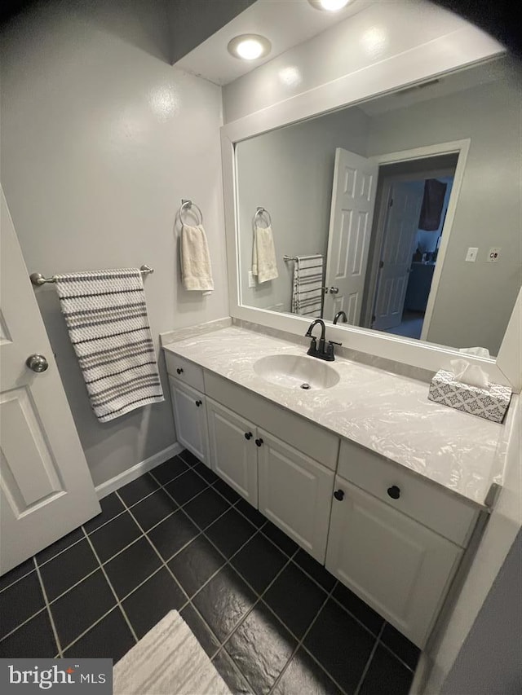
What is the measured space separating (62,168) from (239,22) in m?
0.88

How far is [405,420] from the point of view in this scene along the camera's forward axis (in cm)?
92

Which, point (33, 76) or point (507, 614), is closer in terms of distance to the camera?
point (507, 614)

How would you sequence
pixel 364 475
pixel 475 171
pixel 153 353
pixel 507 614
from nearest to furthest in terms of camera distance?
pixel 507 614, pixel 364 475, pixel 475 171, pixel 153 353

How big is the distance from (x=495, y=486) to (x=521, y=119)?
1.16m

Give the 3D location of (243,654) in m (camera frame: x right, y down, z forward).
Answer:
(-0.06, 1.08, 0.97)

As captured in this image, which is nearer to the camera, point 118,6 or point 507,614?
point 507,614

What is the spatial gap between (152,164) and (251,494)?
1675 millimetres

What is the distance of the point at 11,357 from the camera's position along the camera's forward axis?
3.42ft

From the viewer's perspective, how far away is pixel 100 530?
55.1 inches

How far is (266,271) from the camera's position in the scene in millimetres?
1727

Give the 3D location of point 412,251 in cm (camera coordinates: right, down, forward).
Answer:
(70, -44, 127)

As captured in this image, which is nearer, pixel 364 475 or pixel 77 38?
pixel 364 475

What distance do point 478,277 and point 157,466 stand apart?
6.48 feet

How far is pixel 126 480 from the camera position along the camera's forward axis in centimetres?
164

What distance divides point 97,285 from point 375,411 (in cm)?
126

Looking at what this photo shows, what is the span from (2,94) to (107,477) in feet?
5.67

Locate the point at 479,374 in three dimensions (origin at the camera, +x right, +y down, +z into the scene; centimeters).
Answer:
(77, 9, 97)

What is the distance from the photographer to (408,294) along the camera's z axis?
1.28 metres

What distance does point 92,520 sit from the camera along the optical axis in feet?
4.75

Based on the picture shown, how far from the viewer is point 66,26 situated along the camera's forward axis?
1.02 metres

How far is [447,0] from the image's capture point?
2.79ft

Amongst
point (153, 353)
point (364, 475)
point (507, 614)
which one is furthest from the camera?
point (153, 353)
